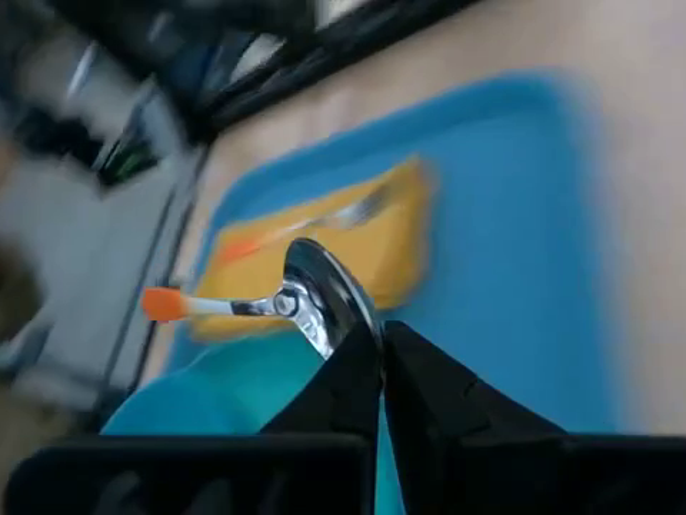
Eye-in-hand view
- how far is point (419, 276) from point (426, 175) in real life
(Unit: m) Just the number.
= 0.090
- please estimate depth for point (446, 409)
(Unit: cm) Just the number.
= 6.5
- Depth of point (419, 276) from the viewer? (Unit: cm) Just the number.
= 31.6
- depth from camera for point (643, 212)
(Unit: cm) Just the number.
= 25.5
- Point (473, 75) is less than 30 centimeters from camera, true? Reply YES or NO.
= NO.
